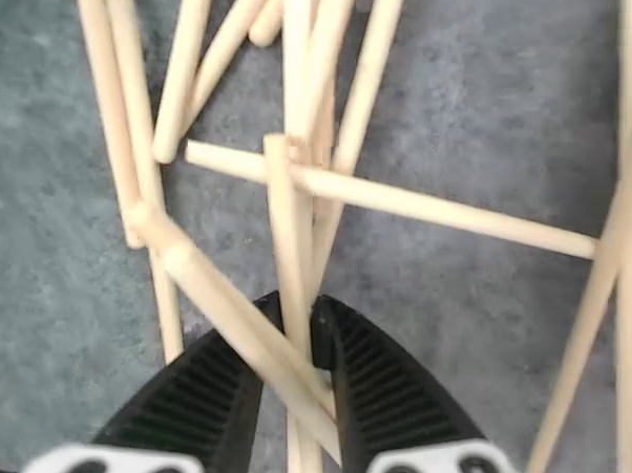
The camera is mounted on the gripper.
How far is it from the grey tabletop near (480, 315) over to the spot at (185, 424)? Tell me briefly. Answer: ~0.097 m
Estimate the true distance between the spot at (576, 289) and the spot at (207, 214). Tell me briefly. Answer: Roughly 0.113 m.
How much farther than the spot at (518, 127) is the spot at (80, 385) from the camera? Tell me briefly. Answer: Looks like 0.032 m.
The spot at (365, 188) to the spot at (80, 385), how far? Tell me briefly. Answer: I get 0.112 m.
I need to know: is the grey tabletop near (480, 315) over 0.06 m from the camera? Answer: Yes
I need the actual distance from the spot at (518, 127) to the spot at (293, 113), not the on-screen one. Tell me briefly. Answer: About 0.060 m, straight-line.
